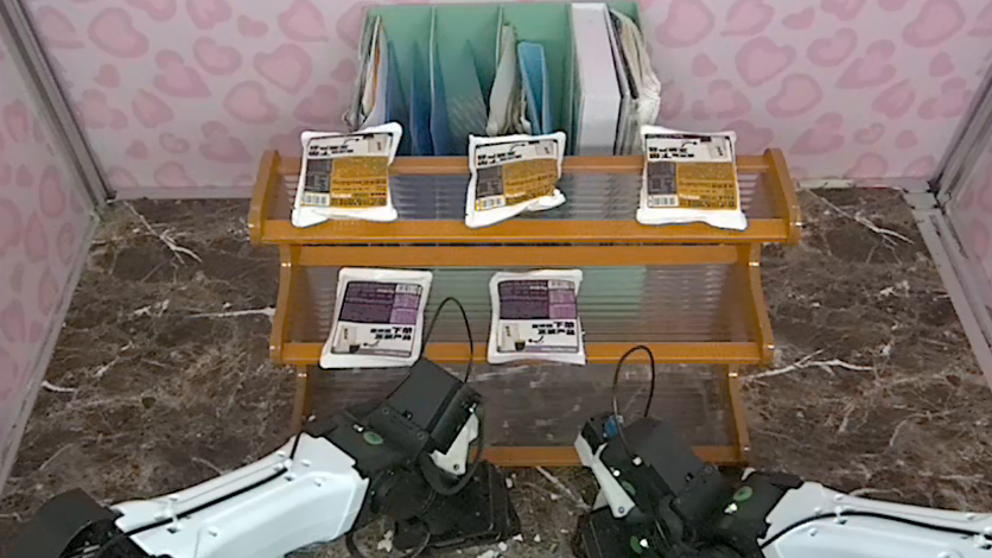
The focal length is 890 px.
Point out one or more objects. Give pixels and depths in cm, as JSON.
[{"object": "green file organizer", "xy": [584, 71], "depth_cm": 97.6}]
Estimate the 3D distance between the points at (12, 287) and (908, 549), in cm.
99.4
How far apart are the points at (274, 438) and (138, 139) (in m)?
0.484
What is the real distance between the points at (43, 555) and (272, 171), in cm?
44.2
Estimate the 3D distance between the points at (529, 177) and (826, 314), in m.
0.512
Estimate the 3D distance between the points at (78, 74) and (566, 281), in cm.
68.6
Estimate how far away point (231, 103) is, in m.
1.172
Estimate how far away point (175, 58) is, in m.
1.120
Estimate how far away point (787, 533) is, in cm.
60.6
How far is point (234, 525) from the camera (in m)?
0.520
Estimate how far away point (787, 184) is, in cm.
81.1
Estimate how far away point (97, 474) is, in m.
0.973
